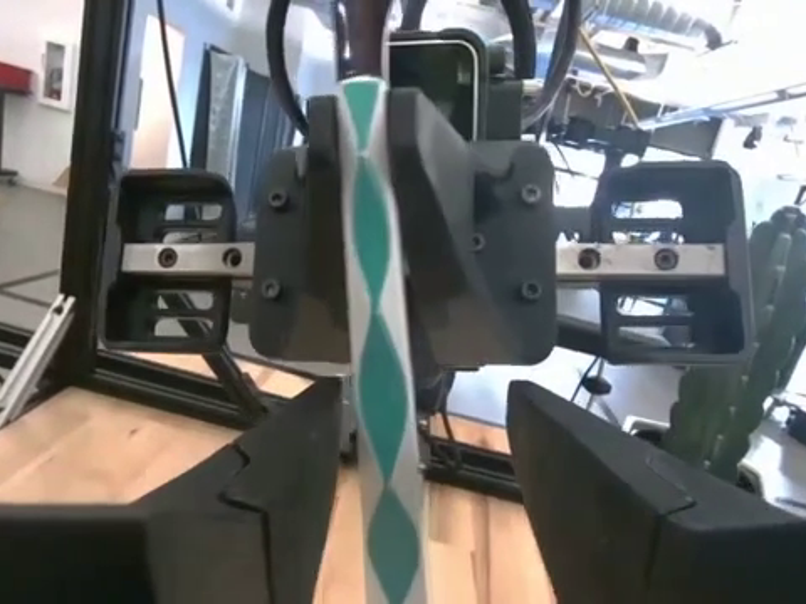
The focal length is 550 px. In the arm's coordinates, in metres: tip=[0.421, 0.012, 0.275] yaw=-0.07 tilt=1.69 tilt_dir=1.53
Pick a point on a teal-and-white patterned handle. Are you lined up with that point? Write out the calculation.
Teal-and-white patterned handle: pixel (376, 388)
Going straight down, the gripper lands at: (438, 397)
Offset right in the image ≈ -0.013 m
Offset up in the image ≈ -0.014 m
Image right, in the arm's axes = (cos(yaw), sin(yaw)) = (cos(-0.07), sin(-0.07)) = (0.998, -0.070)
Image up, in the arm's axes = (-sin(yaw), cos(yaw)) = (0.070, 0.998)
Move = offset right · image right + offset up · image up = -0.013 · (0.998, -0.070) + (-0.014) · (0.070, 0.998) = (-0.014, -0.013) m
New position = tip + move = (0.421, 0.012) + (-0.014, -0.013) = (0.407, -0.001) m
Distance to move = √((-0.014)² + (-0.013)²) = 0.019 m
Lined up (within 0.02 m)? 0.019 < 0.02, so yes
